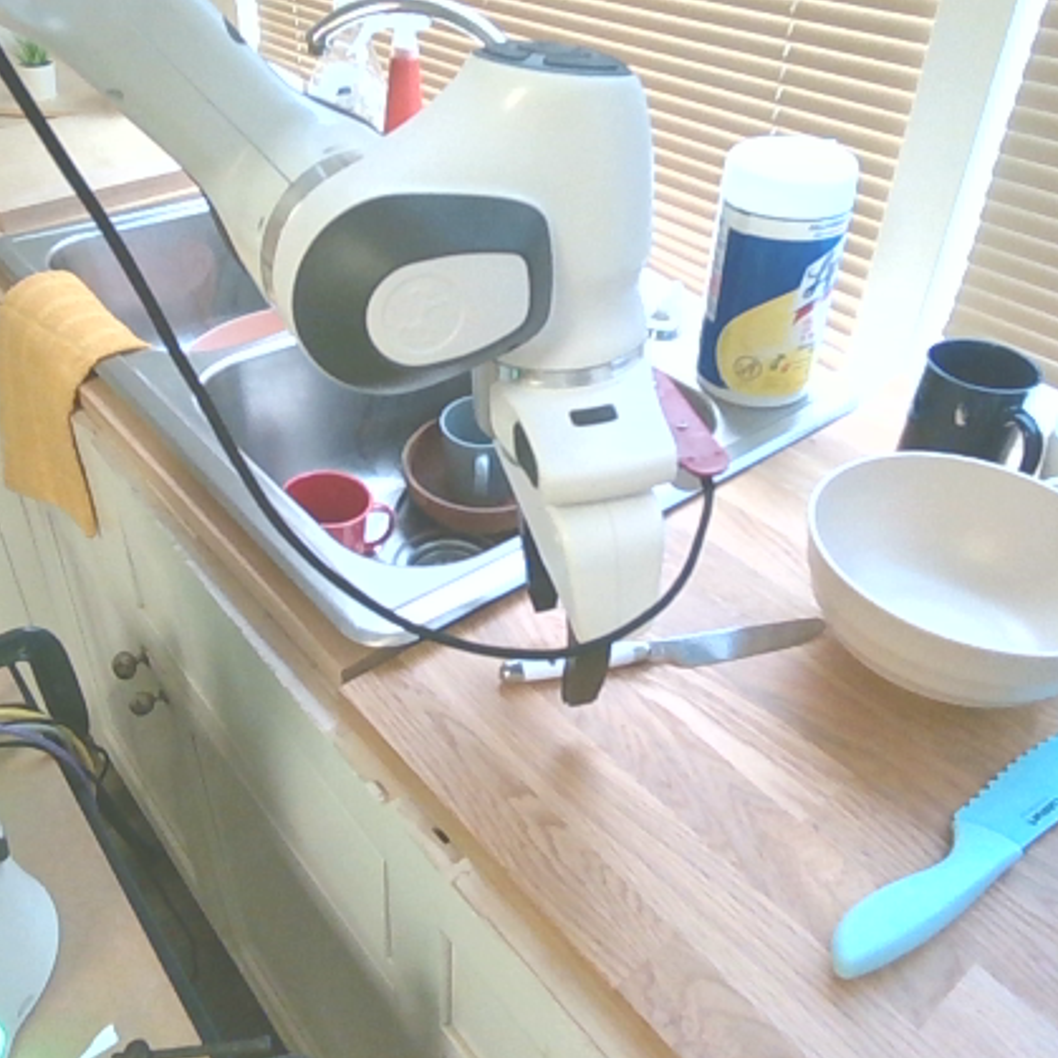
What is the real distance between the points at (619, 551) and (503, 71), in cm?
20.9
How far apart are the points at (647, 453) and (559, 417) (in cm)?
4.3
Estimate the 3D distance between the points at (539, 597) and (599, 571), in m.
0.188
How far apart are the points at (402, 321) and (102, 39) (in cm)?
16.8
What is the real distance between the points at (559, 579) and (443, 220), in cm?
19.6
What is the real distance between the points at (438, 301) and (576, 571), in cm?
14.0
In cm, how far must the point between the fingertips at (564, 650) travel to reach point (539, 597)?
4.2
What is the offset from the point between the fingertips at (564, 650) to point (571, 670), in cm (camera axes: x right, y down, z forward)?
-0.4, 0.0, -6.5
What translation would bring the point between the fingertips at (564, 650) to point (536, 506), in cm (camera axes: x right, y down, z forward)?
-2.5, -9.0, -8.1
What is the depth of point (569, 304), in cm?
43.9
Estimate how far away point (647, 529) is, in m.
0.449
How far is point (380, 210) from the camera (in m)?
0.379
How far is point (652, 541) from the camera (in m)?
0.451
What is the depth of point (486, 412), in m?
0.498
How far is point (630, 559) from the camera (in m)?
0.452
